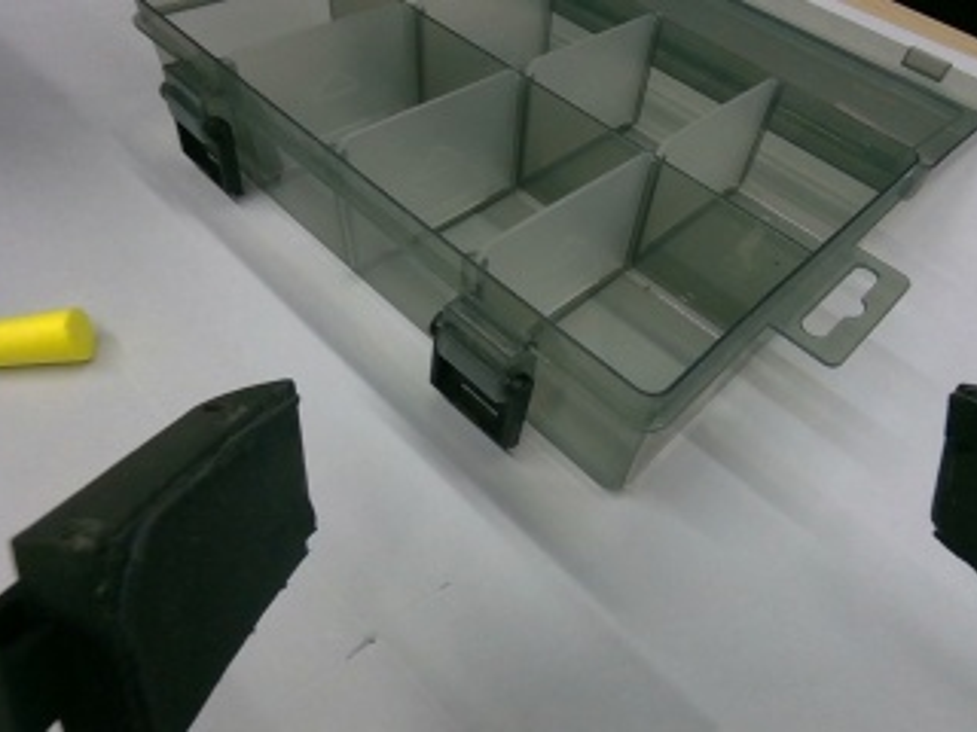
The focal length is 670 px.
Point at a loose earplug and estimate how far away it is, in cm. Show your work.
Position in the image: (29, 340)
Edges: (26, 314), (30, 369)
Size in the image = √((30 - 26)² + (369 - 314)²) = 55 px
Actual size ≈ 1.3 cm
Distance from the camera = focal length × actual size / size in the image = 670 × 1.3 / 55 = 15.8 cm
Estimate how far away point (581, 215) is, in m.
0.161
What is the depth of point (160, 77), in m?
0.235
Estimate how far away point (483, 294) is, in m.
0.139
